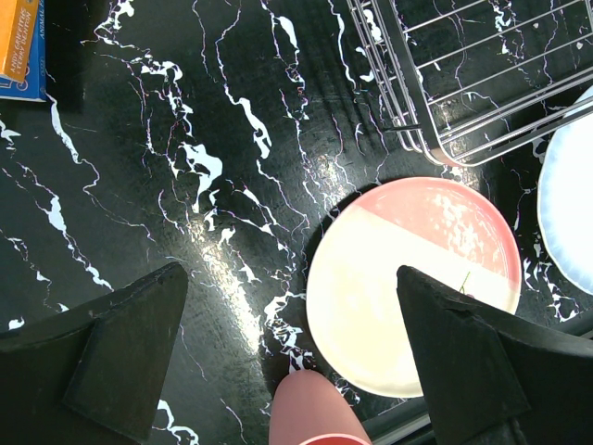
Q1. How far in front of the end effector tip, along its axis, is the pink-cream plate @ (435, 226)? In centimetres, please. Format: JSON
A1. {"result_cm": 13.2}

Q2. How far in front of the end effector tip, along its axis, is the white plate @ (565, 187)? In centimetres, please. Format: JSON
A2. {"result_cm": 15.0}

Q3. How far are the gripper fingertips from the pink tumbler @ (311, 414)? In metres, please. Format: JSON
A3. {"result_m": 0.161}

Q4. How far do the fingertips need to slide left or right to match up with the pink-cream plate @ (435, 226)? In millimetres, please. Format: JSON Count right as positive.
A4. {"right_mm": 127}

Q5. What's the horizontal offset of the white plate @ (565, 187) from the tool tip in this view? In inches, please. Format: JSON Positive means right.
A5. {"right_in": 9.3}

